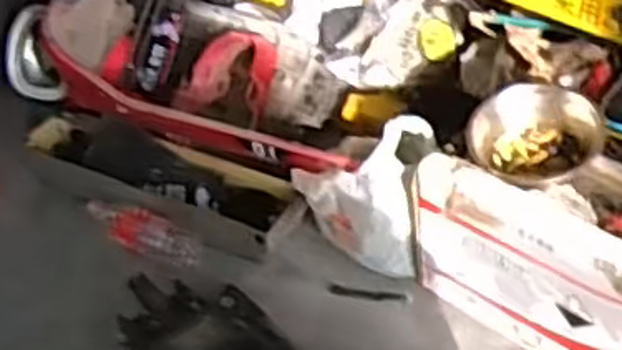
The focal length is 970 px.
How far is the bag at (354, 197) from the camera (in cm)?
140.3
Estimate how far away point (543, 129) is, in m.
1.194
